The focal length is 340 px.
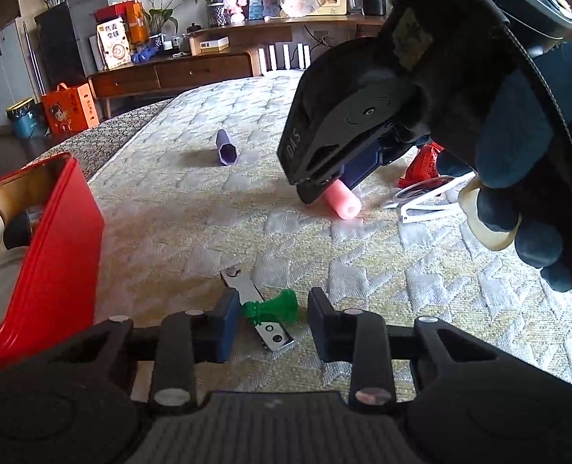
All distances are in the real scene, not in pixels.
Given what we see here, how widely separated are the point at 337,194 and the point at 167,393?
0.18m

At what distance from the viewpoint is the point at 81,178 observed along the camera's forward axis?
8.59 inches

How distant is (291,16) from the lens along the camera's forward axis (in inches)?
59.74

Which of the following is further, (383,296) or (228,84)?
(228,84)

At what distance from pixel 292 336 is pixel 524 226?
0.11 m

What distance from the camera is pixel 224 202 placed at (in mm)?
255

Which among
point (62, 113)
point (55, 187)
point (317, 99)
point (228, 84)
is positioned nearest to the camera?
point (317, 99)

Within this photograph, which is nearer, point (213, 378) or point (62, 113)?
point (213, 378)

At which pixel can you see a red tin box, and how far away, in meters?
(48, 253), 0.141 meters

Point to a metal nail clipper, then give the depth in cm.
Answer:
(272, 333), 15.6 cm

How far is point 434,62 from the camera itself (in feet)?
0.28

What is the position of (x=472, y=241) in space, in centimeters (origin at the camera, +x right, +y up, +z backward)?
(11.9, -0.8, -19.7)

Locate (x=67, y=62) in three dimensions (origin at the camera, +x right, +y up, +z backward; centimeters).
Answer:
(-148.3, 113.6, -177.2)

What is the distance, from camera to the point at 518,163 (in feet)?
0.25

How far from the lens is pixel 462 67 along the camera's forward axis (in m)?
0.08

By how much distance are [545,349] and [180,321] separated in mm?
170

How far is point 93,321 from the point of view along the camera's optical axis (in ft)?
0.57

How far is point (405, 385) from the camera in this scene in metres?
0.13

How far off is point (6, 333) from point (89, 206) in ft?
0.49

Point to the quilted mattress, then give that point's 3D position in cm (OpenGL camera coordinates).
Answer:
(195, 207), at (-6.9, 1.8, -25.3)
